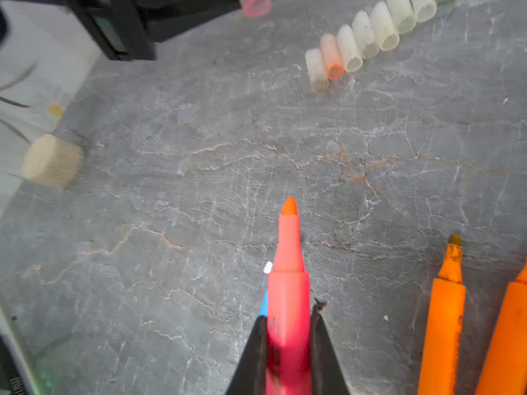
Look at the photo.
In reality, the beige cork-like cylinder is 0.07m wide.
The beige cork-like cylinder lies at roughly 0.30m from the camera.
